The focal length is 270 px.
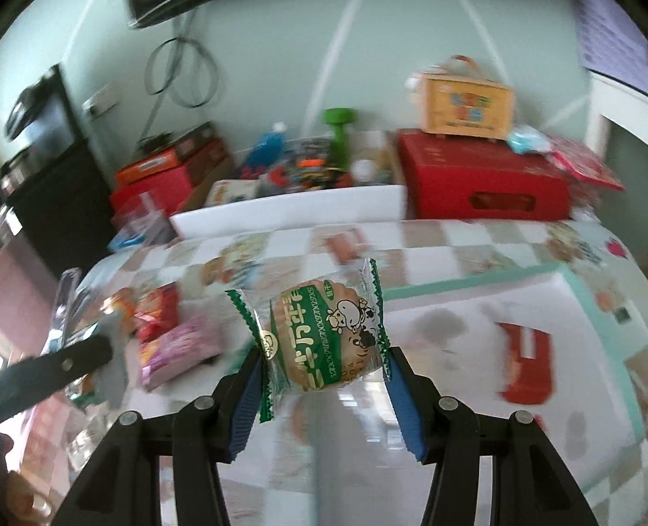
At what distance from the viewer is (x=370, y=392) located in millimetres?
201

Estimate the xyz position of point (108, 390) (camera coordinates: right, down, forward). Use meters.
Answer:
(-0.126, 0.071, 0.106)

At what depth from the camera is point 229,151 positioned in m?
0.667

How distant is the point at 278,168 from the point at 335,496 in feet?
1.894

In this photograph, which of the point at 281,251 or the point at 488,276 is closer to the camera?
the point at 488,276

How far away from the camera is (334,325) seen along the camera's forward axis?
0.107m

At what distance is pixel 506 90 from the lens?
1.233 feet

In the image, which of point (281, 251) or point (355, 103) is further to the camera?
point (355, 103)

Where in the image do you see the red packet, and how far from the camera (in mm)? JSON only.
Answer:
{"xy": [526, 361], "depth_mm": 162}

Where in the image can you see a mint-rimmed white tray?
(602,322)

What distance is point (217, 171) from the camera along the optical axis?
23.65 inches

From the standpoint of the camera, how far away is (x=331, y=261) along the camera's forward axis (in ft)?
1.072

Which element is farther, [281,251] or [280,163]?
[280,163]

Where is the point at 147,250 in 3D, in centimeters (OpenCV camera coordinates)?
(-33.3, -2.8, 43.1)

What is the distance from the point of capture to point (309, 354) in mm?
101

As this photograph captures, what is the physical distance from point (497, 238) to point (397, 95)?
42.1cm

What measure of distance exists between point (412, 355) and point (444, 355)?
0.030 m

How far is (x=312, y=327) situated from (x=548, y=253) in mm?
352

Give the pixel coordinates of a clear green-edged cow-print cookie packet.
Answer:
(318, 335)

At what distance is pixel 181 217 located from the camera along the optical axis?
44.0 cm
